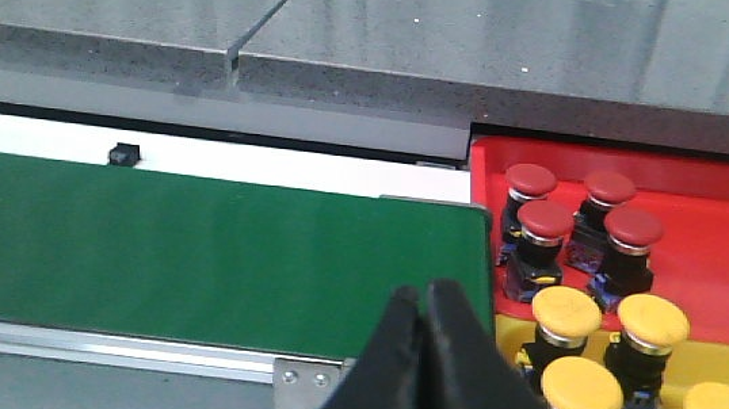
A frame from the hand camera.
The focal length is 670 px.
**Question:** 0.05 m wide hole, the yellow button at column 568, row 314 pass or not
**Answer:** yes

